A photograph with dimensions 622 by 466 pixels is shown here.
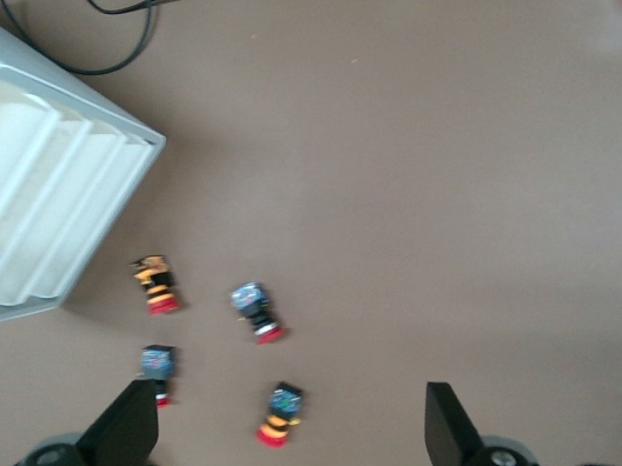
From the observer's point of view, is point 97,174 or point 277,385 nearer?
point 97,174

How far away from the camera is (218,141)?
61.9 cm

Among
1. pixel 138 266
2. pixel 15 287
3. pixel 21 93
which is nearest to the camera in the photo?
pixel 21 93

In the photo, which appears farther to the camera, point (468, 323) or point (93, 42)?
point (93, 42)

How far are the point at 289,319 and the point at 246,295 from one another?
0.066 m

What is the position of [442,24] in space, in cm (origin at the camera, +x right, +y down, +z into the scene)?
(16.8, -26.8, 58.0)

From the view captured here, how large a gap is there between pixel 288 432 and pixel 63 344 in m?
0.342

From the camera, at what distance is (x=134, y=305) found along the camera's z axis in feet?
2.087

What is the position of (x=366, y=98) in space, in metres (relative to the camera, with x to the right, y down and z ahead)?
(0.073, -0.175, 0.593)

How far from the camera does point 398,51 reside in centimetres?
58.7

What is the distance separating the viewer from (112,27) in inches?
25.10

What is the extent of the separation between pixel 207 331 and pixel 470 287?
353 millimetres

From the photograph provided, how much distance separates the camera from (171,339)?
24.78 inches

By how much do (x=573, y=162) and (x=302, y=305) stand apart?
38.8cm

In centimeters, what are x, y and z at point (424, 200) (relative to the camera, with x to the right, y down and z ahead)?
(14.6, -4.2, 58.5)

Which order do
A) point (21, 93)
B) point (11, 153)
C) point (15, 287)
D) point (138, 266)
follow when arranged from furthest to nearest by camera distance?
point (138, 266), point (15, 287), point (11, 153), point (21, 93)

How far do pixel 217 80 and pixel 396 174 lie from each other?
0.272 m

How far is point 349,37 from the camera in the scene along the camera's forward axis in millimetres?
595

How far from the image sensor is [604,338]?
0.558m

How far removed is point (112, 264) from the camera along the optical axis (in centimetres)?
64.0

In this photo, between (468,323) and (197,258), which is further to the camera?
(197,258)

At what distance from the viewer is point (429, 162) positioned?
58.4 cm

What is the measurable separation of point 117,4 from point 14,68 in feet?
1.103
